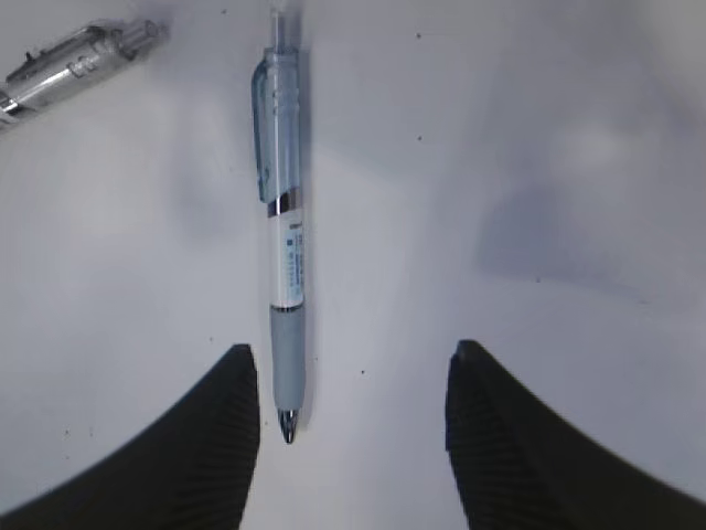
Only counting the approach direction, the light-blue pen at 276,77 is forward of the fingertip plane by 7.7 cm.
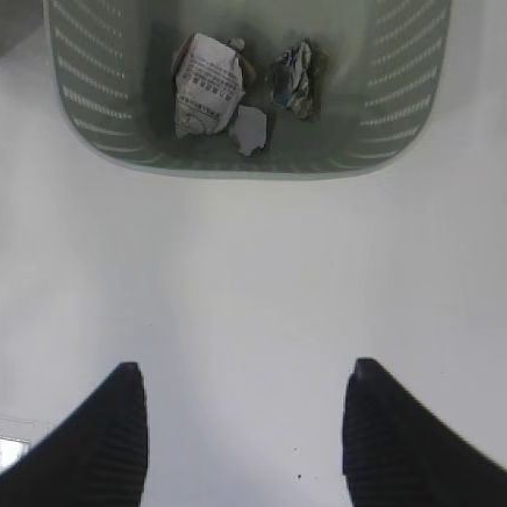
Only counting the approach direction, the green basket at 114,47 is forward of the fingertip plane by 20.7 cm.
